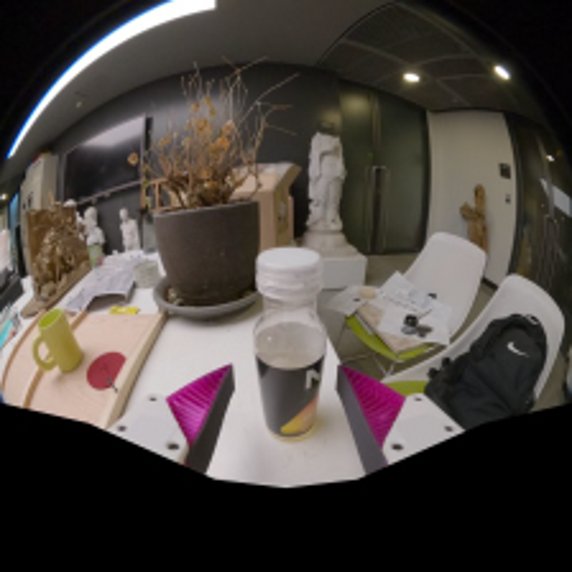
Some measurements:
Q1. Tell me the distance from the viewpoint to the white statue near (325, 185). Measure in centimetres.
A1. Somewhere near 196.4 cm.

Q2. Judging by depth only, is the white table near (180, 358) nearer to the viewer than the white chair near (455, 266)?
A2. yes

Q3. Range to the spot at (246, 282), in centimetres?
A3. 44.4 cm or so.

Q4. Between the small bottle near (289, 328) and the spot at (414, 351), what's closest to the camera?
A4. Looks like the small bottle near (289, 328).

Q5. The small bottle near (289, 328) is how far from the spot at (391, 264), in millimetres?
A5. roughly 3021 mm

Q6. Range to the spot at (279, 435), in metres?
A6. The camera is 0.189 m from the spot at (279, 435).

